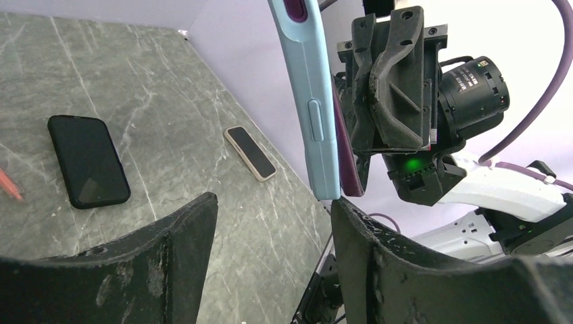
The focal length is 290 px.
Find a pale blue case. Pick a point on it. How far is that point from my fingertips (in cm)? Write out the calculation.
Where the fingertips would meet: pixel (273, 198), depth ≈ 14.9 cm
Pale blue case: pixel (297, 18), depth ≈ 7.1 cm
Ahead = object depth − fingertip depth = 7.1 − 14.9 = -7.8 cm
Right of the fingertips ≈ 0.9 cm
Down from the fingertips ≈ -5.3 cm
Total distance = √(ahead² + right² + down²) = √((-7.8)² + 0.9² + (-5.3)²) = 9.5 cm
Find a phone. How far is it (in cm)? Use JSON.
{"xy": [88, 158], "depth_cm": 41.6}
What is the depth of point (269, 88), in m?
0.83
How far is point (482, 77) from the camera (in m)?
0.25
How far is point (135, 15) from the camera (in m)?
0.67
